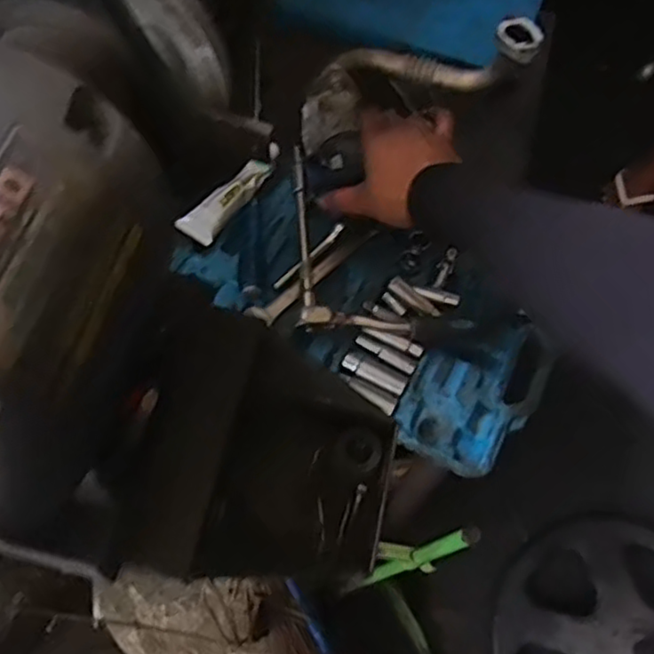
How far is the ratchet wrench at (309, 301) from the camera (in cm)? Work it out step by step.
Edges: (299, 146), (307, 324)
Actual size across the line of sight ≈ 18.3 cm
Apparent size = √((307 − 299)² + (324 − 146)²) = 178 px
Focal length ≈ 670 px
Distance = focal length × actual size / apparent size = 670 × 18.3 / 178 = 68.9 cm
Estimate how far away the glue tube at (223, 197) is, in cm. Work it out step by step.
Edges: (183, 234), (273, 162)
Actual size across the line of sight ≈ 12.1 cm
Apparent size = √((273 − 183)² + (234 − 162)²) = 115 px
Distance = focal length × actual size / apparent size = 670 × 12.1 / 115 = 70.5 cm
